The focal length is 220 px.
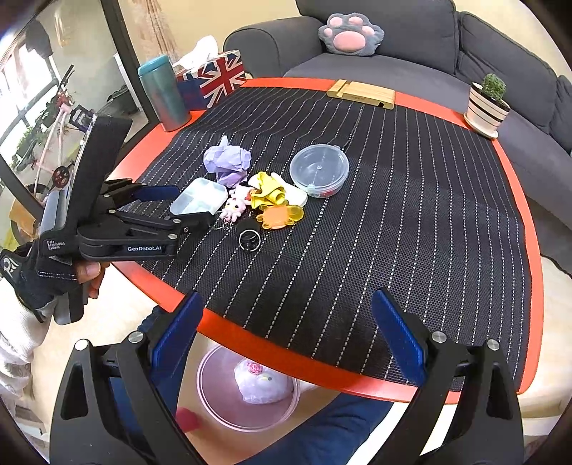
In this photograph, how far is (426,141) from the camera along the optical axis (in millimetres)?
266

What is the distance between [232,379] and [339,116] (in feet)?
2.140

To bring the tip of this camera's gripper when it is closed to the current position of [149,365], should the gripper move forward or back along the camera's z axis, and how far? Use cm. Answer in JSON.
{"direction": "back", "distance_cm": 7.3}

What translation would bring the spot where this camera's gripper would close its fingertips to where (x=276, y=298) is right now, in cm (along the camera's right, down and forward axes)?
(-0.9, 1.8, 4.5)

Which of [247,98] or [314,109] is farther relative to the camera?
[247,98]

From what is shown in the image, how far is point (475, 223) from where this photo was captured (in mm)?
184

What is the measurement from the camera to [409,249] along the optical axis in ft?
0.600

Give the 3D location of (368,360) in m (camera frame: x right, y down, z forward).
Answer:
(0.063, 0.098, 0.138)

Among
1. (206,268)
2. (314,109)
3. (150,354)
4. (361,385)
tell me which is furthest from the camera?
(314,109)

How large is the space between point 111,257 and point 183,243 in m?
0.095

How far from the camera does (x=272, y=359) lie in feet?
0.486

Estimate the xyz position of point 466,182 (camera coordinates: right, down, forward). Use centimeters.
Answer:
(23.9, -6.6, 21.5)

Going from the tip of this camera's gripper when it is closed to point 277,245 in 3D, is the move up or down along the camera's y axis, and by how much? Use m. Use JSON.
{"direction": "up", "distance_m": 0.024}

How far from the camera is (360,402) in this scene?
11.48 inches

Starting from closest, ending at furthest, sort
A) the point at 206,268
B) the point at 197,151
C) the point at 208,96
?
1. the point at 206,268
2. the point at 197,151
3. the point at 208,96

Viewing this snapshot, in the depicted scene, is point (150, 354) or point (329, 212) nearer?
point (150, 354)

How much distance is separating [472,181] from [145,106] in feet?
5.905

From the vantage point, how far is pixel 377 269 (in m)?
0.177

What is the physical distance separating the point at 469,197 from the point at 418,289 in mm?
150

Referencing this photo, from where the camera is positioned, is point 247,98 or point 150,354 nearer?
point 150,354

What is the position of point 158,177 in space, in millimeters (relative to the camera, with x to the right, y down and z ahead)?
(-193, -83, 288)

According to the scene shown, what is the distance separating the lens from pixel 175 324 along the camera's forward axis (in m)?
0.078

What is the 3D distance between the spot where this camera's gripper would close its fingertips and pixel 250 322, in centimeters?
5.9

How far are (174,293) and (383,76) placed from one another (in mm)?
762

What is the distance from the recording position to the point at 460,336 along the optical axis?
0.130 meters

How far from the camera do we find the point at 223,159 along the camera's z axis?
0.702 ft

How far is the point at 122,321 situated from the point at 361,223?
0.964m
